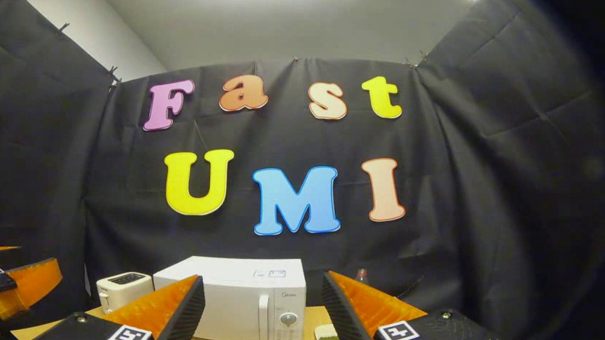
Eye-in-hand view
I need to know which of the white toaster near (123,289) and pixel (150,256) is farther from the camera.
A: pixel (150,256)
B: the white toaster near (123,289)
A
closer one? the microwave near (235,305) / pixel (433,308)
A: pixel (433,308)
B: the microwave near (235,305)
B
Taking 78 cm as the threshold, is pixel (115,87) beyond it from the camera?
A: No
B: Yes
B
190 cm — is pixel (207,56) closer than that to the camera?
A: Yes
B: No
B
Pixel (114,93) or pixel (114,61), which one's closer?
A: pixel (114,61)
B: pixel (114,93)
B
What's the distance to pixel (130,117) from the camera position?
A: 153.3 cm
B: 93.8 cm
B
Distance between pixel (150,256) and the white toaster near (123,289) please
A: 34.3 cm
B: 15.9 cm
A
